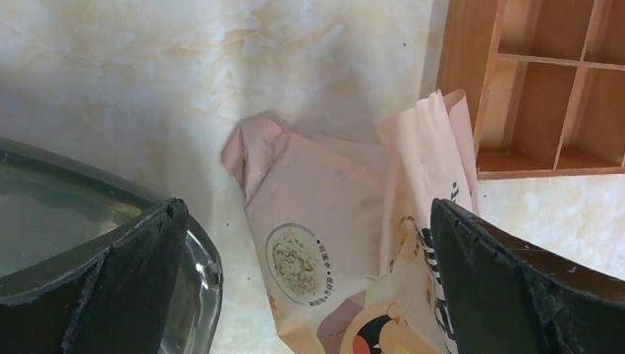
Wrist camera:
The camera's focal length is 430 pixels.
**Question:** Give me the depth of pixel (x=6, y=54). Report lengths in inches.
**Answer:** 8.6 in

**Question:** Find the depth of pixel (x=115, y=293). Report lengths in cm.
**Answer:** 9.7 cm

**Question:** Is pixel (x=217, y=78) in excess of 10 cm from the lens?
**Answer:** yes

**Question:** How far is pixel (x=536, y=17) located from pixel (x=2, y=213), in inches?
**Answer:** 14.7 in

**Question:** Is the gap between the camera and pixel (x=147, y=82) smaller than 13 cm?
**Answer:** no

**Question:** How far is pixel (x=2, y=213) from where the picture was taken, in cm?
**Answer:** 15.7 cm

